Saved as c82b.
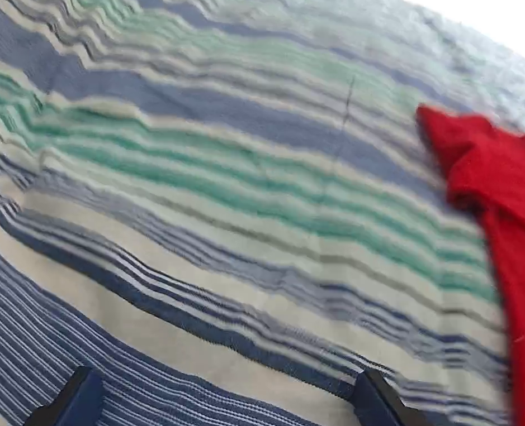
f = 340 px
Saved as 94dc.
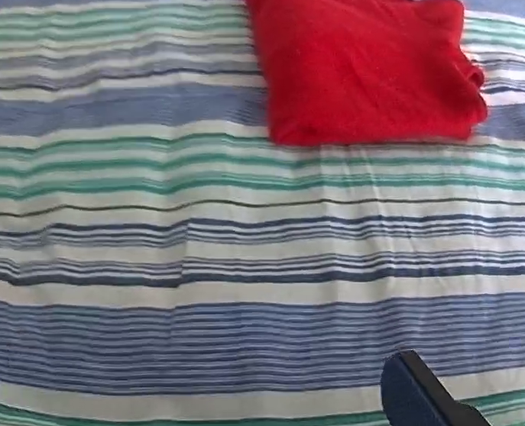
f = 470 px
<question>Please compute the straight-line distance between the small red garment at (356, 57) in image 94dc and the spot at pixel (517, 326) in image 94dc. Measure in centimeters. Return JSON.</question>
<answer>{"estimate_cm": 23.5}</answer>
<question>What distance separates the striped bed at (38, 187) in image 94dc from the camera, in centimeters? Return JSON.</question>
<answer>{"estimate_cm": 30.8}</answer>
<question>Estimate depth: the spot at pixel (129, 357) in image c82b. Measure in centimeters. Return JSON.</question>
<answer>{"estimate_cm": 10.6}</answer>
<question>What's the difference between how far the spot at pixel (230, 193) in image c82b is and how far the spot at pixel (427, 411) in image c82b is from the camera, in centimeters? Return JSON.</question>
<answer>{"estimate_cm": 7.5}</answer>
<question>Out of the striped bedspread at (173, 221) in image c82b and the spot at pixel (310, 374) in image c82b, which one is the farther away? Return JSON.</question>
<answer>{"estimate": "striped bedspread at (173, 221) in image c82b"}</answer>
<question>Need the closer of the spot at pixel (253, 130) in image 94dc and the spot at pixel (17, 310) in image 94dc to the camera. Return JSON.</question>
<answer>{"estimate": "spot at pixel (17, 310) in image 94dc"}</answer>
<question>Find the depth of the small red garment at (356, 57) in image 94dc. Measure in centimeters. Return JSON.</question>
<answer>{"estimate_cm": 36.3}</answer>
